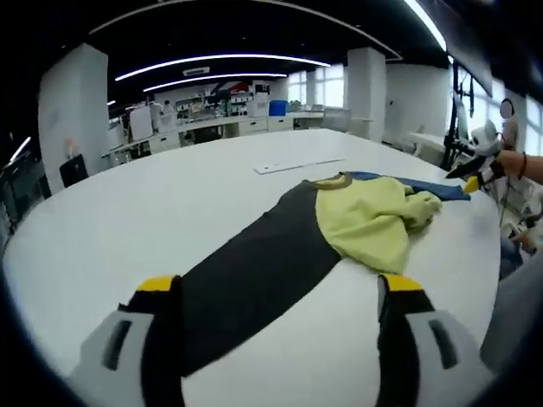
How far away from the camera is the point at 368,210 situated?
27.0 centimetres

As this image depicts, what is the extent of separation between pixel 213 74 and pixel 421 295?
667.3cm

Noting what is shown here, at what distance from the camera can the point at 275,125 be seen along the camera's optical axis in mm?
2375

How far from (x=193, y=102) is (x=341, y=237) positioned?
6273 millimetres

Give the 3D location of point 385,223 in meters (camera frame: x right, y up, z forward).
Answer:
(0.161, -0.029, 0.221)

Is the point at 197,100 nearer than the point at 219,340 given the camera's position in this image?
No

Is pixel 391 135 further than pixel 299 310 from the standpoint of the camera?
Yes

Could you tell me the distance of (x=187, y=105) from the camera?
15.893 feet

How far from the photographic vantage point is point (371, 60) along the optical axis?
2.744 meters

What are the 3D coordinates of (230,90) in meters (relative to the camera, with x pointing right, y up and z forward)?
(-1.424, 3.858, 5.299)

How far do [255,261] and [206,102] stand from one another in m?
6.235

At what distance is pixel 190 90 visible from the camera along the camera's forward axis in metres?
4.906

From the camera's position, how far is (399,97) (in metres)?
3.182

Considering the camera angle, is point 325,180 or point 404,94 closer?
point 325,180

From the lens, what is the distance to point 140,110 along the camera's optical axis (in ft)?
5.090

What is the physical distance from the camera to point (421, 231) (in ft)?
0.785

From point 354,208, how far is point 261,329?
0.251 m

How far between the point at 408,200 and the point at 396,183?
9.6 centimetres

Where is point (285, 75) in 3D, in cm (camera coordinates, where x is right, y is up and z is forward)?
(48.5, 481.9, 567.6)

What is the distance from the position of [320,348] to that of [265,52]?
5621 mm

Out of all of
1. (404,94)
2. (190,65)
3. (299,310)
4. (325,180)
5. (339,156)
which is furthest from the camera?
(190,65)

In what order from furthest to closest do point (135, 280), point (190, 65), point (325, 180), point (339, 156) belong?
1. point (190, 65)
2. point (339, 156)
3. point (325, 180)
4. point (135, 280)

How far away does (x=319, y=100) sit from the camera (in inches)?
203.77
